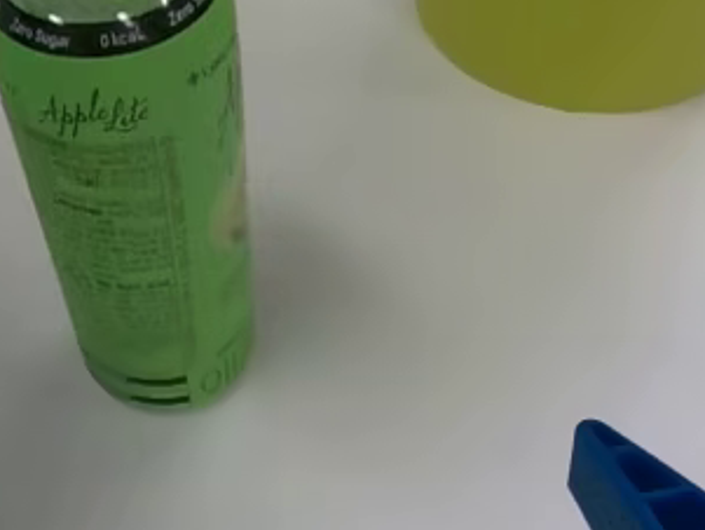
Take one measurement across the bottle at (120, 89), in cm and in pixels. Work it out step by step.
Real size ≈ 5.9 cm
Endpoints: (3, 100), (238, 78)
Apparent size = √((238 − 3)² + (100 − 78)²) = 236 px
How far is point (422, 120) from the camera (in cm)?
41.4
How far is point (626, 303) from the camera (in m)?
0.343
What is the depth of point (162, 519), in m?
0.294
